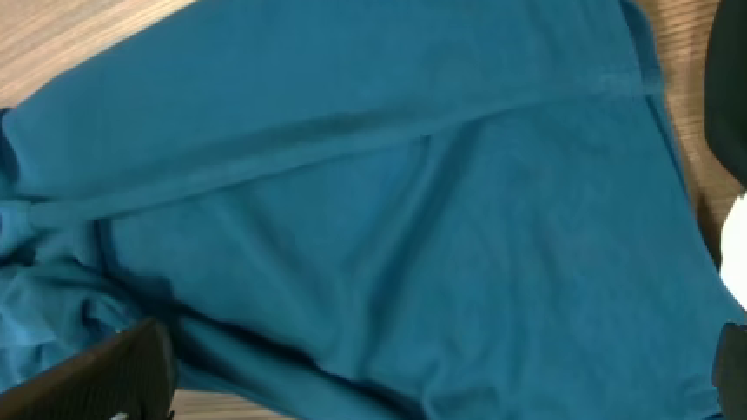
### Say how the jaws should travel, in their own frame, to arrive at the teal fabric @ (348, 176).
Left 0.071 m, down 0.098 m, forward 0.246 m

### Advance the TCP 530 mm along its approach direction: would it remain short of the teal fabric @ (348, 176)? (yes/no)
No

